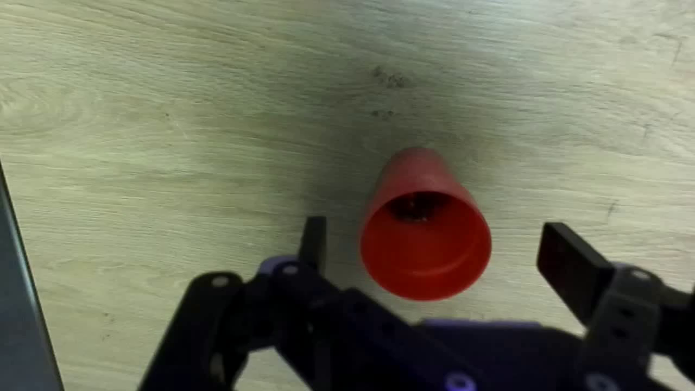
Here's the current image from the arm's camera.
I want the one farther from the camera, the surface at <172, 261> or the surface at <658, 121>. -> the surface at <172, 261>
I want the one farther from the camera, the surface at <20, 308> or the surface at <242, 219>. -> the surface at <20, 308>
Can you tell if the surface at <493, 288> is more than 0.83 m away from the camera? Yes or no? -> no
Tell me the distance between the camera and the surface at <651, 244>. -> ~0.315 m
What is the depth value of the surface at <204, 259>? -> ~0.368 m
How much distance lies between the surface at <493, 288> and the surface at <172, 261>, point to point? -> ~0.292 m
